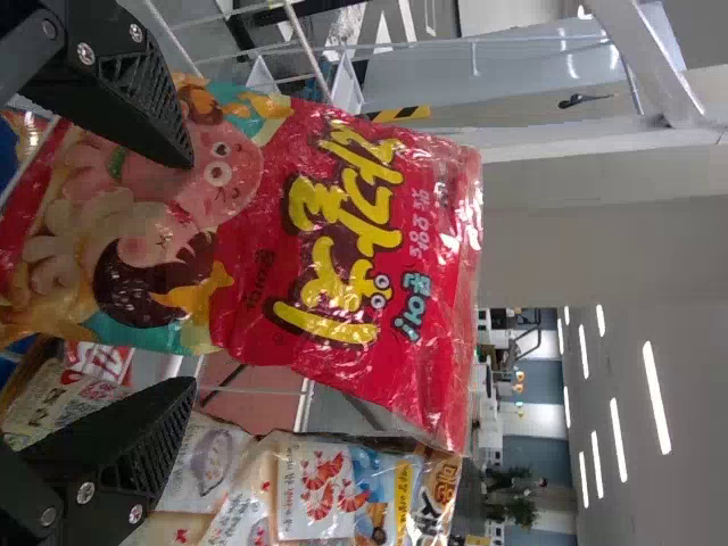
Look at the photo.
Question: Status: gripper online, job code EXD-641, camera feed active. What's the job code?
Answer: The job code is EXD-641.

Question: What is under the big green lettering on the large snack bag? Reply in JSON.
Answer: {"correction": "The big lettering on the large snack bag is yellow, not green.", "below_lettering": "cartoon characters, including a pink octopus"}

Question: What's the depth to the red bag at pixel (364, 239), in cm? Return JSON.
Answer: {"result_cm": 19.5}

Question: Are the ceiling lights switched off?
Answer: No, the ceiling lights are on.

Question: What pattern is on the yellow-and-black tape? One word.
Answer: Striped

